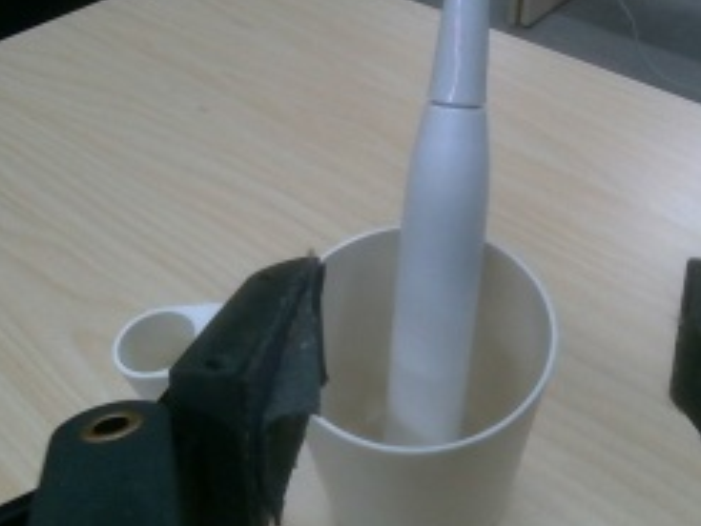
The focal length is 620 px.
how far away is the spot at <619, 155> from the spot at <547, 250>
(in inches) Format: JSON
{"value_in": 4.0}

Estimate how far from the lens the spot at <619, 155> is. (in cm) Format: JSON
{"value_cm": 36.8}

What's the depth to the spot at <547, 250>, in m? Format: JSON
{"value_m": 0.318}

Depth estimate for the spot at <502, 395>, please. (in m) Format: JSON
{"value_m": 0.207}

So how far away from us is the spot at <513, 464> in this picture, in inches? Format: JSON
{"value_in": 7.1}

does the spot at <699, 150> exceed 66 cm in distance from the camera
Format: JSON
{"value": false}

